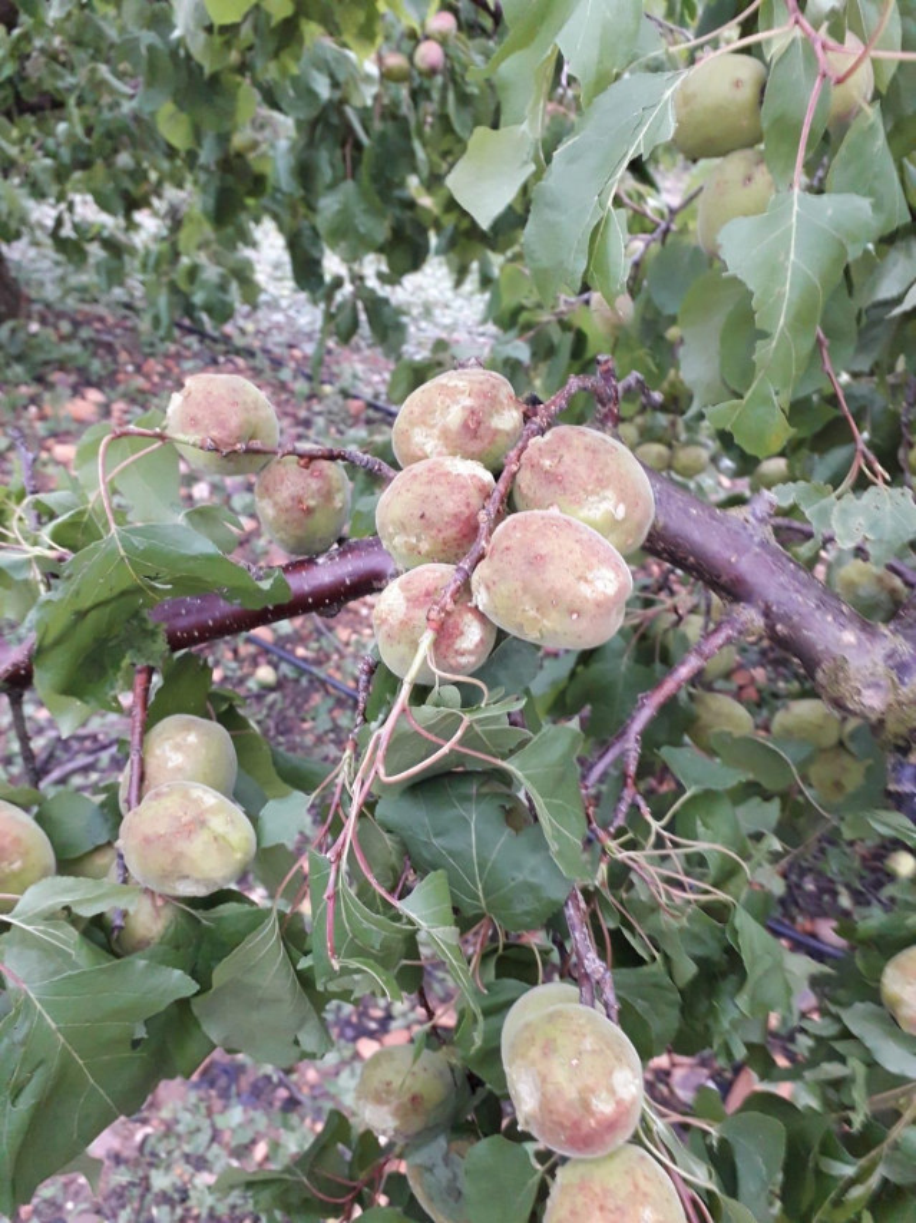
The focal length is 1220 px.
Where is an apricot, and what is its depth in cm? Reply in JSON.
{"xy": [552, 581], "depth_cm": 32.2}
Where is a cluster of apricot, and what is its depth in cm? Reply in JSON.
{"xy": [523, 546], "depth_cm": 32.5}
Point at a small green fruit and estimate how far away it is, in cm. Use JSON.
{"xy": [221, 423], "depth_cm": 42.2}
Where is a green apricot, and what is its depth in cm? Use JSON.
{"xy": [574, 1080], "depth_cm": 32.1}
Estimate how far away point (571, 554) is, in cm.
32.8
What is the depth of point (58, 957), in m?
0.371
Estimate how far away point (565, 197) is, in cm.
38.4
